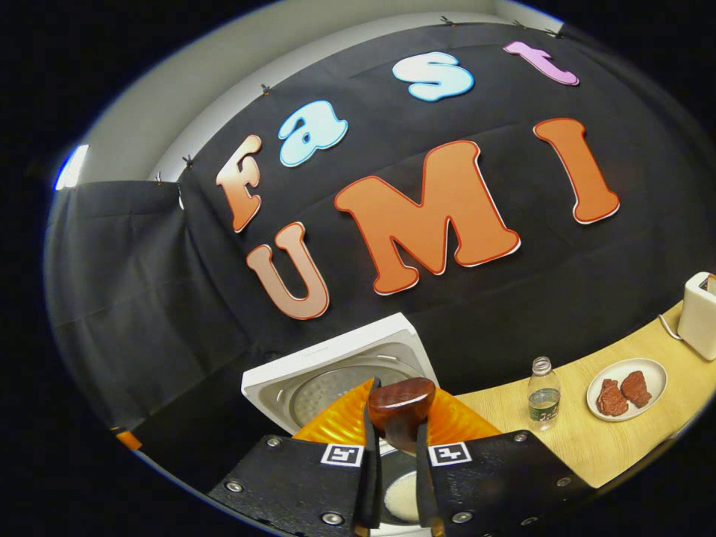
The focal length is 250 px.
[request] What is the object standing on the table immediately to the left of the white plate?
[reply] A clear bottle
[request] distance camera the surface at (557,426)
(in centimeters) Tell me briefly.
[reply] 24.2 centimeters.
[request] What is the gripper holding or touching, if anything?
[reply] A glossy, dark reddish-brown object
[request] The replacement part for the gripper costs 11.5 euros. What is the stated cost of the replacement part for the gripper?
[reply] The replacement part costs 11.5 euros.
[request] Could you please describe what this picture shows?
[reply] A wide-angle view shows a gripper in front of an open white appliance beside a light wooden table holding several items, with large colourful letters on a black cloth backdrop.
